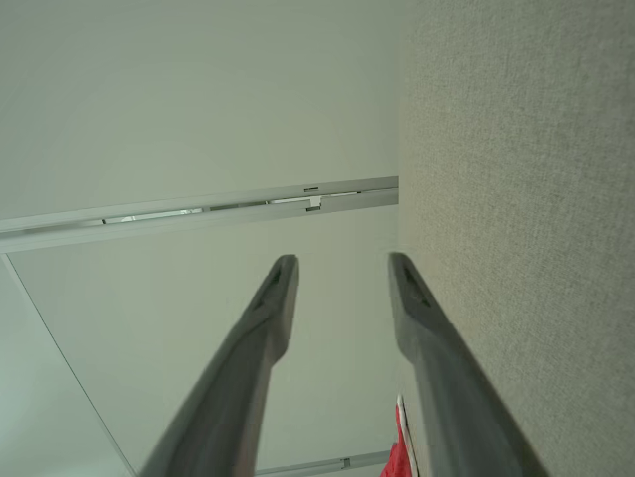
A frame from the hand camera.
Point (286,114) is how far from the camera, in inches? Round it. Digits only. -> 25
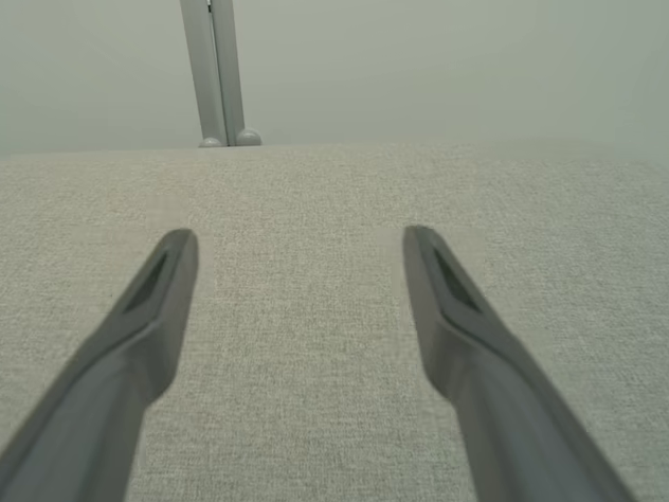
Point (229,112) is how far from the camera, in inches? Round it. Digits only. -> 30
